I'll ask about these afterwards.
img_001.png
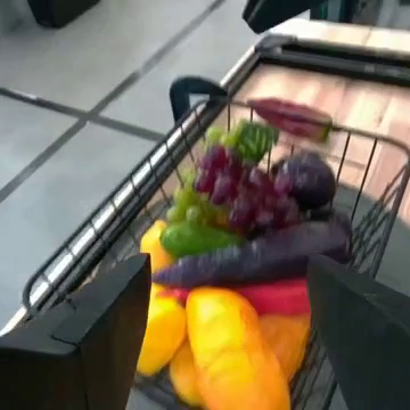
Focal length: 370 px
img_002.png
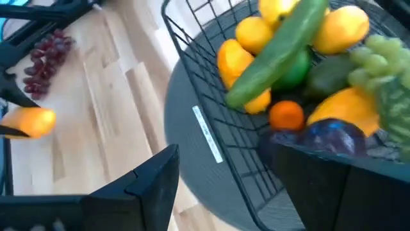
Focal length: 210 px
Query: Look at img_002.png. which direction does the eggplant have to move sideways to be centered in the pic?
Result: left
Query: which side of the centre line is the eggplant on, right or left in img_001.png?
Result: right
